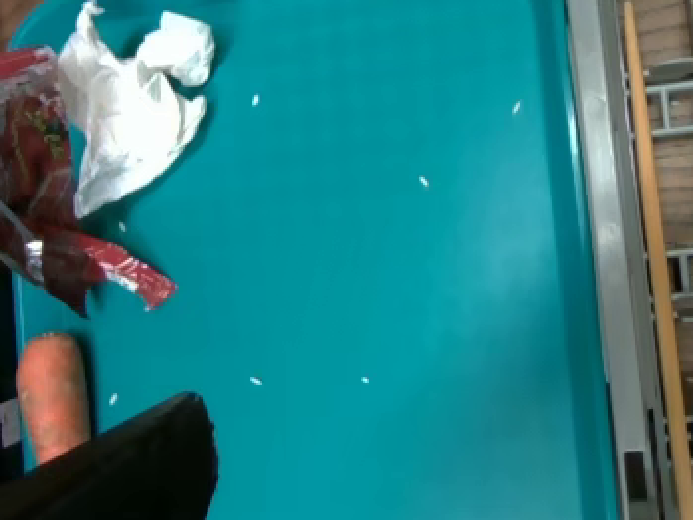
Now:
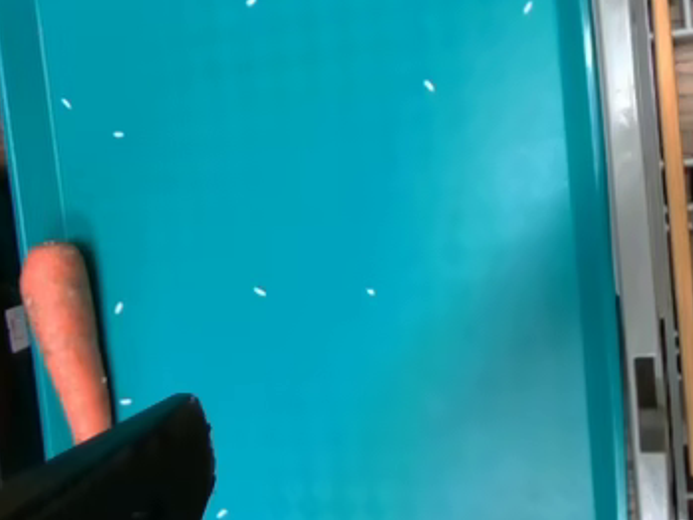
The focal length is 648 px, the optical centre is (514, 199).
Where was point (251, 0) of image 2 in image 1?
[254, 102]
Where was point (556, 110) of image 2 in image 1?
[545, 203]
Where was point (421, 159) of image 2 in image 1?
[416, 251]
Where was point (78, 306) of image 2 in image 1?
[73, 400]
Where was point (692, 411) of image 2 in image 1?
[683, 498]
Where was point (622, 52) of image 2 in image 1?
[605, 155]
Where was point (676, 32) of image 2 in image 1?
[655, 131]
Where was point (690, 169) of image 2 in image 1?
[673, 260]
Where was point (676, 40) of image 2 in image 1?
[655, 138]
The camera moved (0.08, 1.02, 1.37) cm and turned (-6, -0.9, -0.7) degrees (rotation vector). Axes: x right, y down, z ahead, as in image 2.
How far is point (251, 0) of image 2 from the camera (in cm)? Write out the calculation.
Same point in image 1: (254, 102)
Lens distortion: small
With the camera's turn undone = (254, 102) rotated by (6, 0.9, 0.7) degrees = (262, 29)
Shift in y = 29 - 0 = 29 px
Pixels from centre = 29 - 199 = -170 px
Depth = (focal length * move down - pixels from centre * move ahead) / shift = (648 * 1.02 - (-170) * 1.37) / 29 = (660.96 - (-232.9)) / 29 = 893.86 / 29 = 30.8 cm
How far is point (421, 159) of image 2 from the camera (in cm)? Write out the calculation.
Same point in image 1: (416, 251)
Lens distortion: small
With the camera's turn undone = (416, 251) rotated by (6, 0.9, 0.7) degrees = (426, 182)
Shift in y = 182 - 159 = 23 px
Pixels from centre = 182 - 199 = -17 px
Depth = (focal length * move down - pixels from centre * move ahead) / shift = (648 * 1.02 - (-17) * 1.37) / 23 = (660.96 - (-23.29)) / 23 = 684.25 / 23 = 29.8 cm
